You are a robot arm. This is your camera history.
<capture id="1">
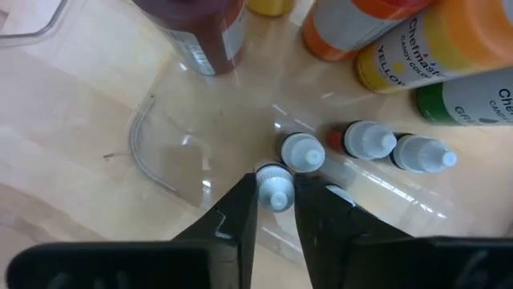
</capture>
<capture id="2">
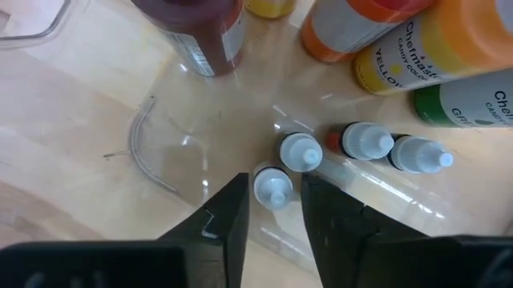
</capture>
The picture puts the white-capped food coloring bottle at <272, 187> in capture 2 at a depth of 10.6cm.
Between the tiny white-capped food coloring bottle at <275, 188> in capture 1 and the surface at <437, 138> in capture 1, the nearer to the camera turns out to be the tiny white-capped food coloring bottle at <275, 188> in capture 1.
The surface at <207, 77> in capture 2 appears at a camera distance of 14.9cm.
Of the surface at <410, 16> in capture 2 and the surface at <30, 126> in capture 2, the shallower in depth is the surface at <410, 16> in capture 2.
